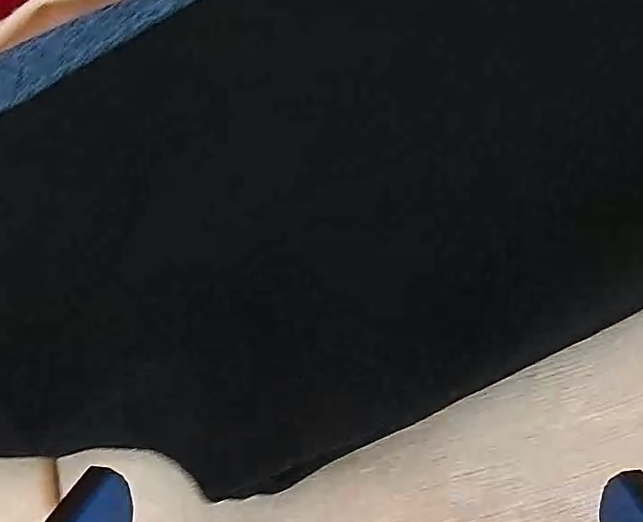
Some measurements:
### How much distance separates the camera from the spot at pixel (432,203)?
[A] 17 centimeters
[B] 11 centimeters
A

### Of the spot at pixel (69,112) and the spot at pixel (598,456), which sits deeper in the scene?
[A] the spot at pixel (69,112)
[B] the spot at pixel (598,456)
A

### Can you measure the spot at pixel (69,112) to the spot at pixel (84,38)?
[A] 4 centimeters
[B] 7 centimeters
A

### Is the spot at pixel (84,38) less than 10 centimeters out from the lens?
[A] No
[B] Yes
A

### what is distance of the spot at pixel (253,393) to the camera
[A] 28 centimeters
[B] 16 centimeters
B

